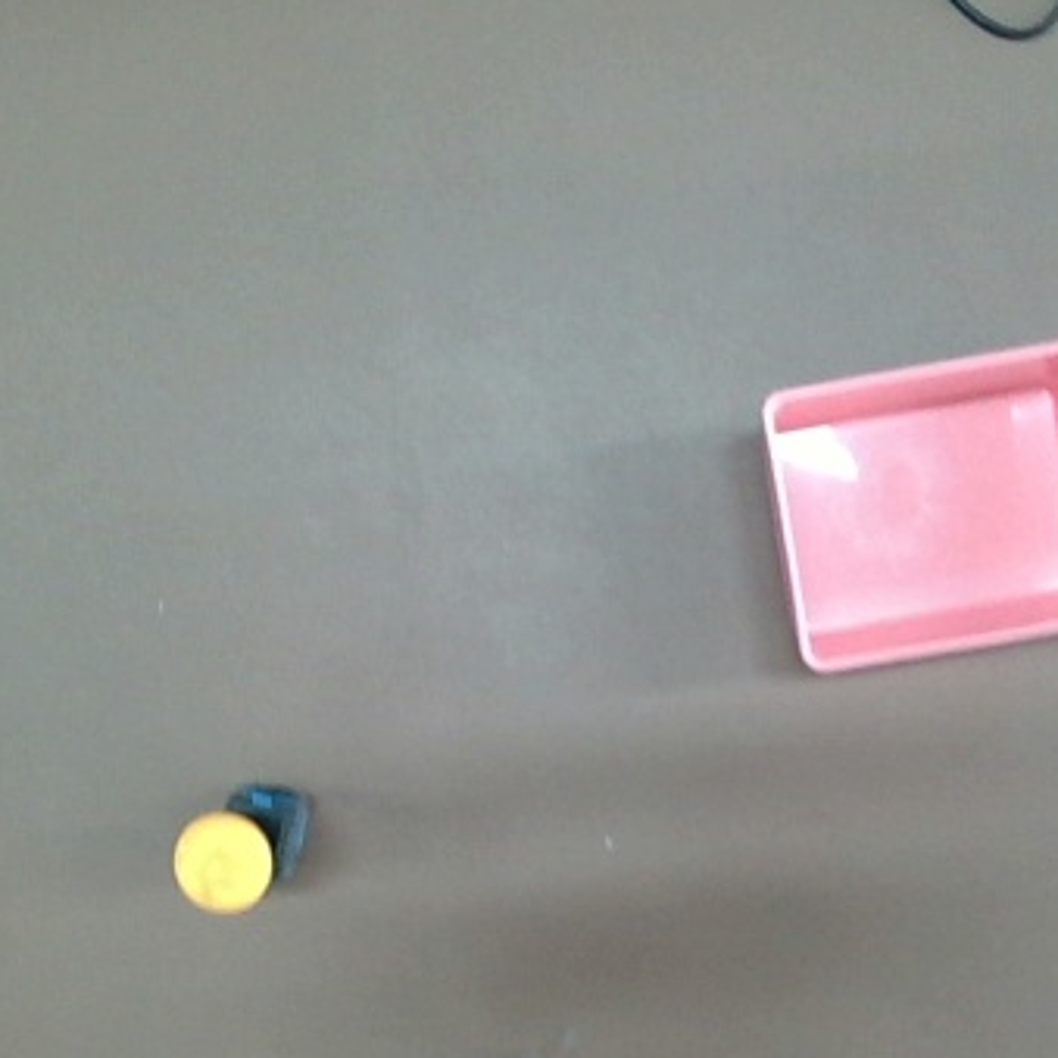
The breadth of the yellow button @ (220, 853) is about 3.8 centimetres.
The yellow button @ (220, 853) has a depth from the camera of 46.0 centimetres.
